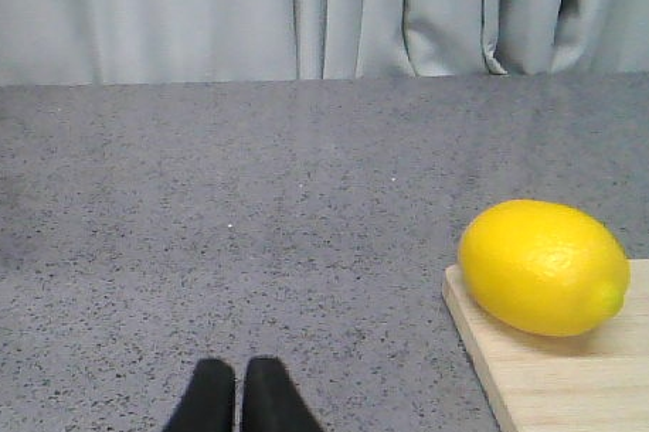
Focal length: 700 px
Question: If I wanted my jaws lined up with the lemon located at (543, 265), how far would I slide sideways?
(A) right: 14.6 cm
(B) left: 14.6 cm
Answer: (A) right: 14.6 cm

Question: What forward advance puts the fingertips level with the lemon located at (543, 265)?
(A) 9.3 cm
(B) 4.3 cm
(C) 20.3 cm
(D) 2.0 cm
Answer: (C) 20.3 cm

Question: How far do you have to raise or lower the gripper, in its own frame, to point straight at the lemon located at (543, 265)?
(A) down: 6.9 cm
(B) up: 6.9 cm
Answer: (A) down: 6.9 cm

